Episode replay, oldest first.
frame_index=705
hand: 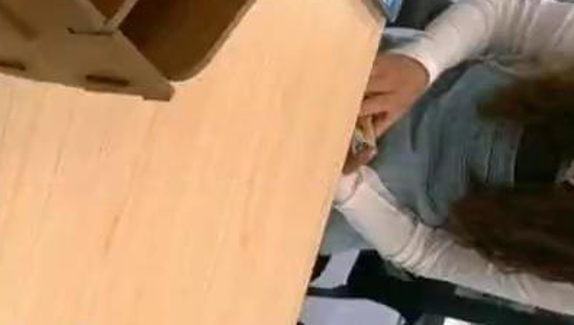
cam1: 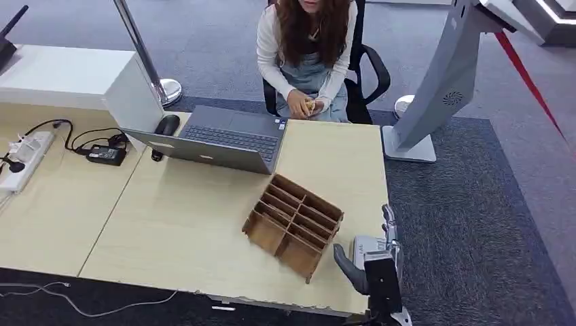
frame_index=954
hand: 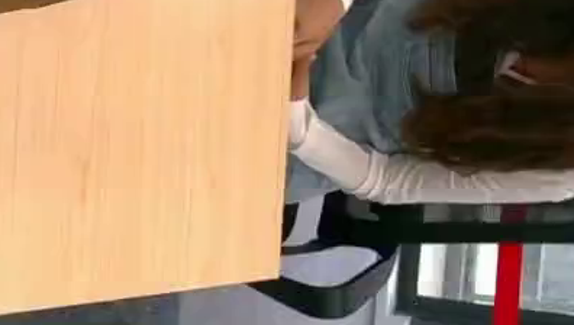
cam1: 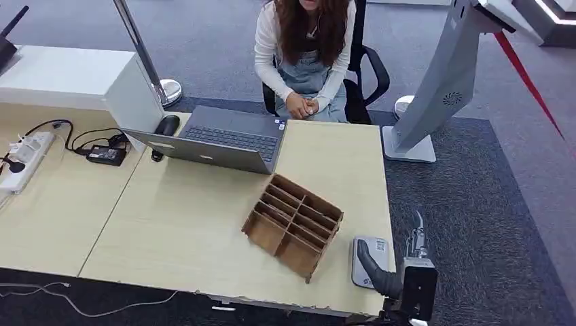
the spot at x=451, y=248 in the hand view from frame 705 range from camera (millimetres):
944
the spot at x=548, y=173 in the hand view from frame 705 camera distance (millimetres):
866
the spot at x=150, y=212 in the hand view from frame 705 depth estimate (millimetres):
425
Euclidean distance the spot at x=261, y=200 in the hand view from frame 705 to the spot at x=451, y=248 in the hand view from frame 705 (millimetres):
476
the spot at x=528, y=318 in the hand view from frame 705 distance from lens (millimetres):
1111
